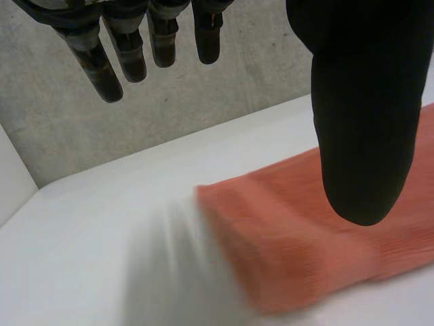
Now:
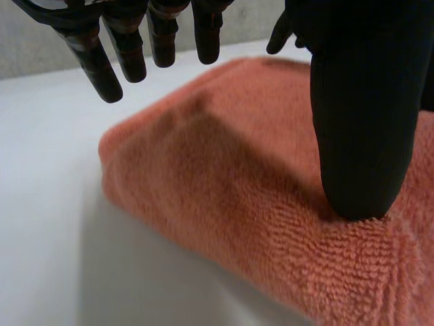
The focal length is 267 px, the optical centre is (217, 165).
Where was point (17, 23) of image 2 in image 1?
[134, 109]
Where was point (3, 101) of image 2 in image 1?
[136, 174]
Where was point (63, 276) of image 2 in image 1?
out of view
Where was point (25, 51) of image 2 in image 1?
[138, 130]
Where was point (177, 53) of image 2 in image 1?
[262, 110]
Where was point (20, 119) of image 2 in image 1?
[161, 188]
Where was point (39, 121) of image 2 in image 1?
[179, 187]
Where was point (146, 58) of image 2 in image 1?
[237, 118]
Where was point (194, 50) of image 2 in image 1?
[277, 105]
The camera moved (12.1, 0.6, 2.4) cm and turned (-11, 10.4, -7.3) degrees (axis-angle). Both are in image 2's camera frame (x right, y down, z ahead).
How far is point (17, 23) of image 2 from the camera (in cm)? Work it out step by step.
In image 1: (134, 109)
Lens distortion: small
Without the rotation = (134, 109) rotated by (11, -10.4, 7.3) degrees = (82, 30)
Parallax in x = 82 - 17 = 65 px
Pixels from centre = 82 - 217 = -135 px
Depth = (focal length · move right - pixels from centre · move ahead) / parallax = (267 · 12.1 - (-135) · 2.4) / 65 = (3230.7 - (-324)) / 65 = 3554.7 / 65 = 54.7 cm
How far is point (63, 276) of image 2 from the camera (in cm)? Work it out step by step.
In image 1: out of view, so can't triangulate
Estimated depth ≈ 20.6 cm
